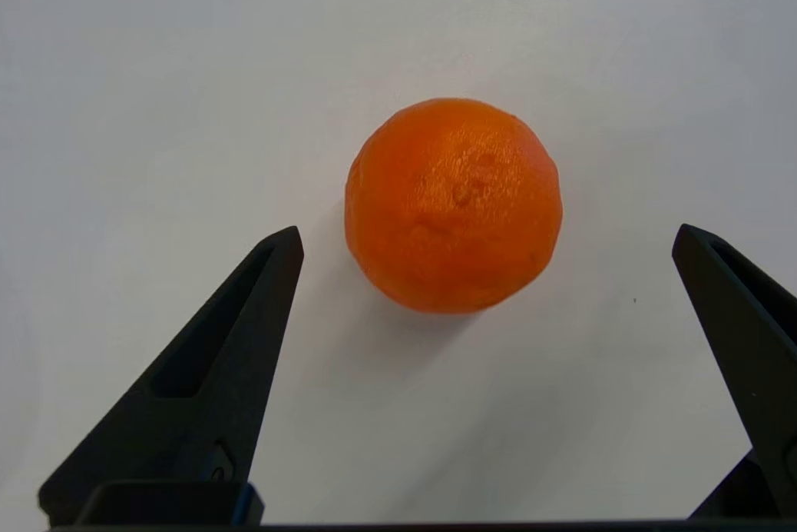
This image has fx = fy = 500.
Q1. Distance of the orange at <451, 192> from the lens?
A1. 13.9 cm.

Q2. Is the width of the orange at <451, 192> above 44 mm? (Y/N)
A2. Y.

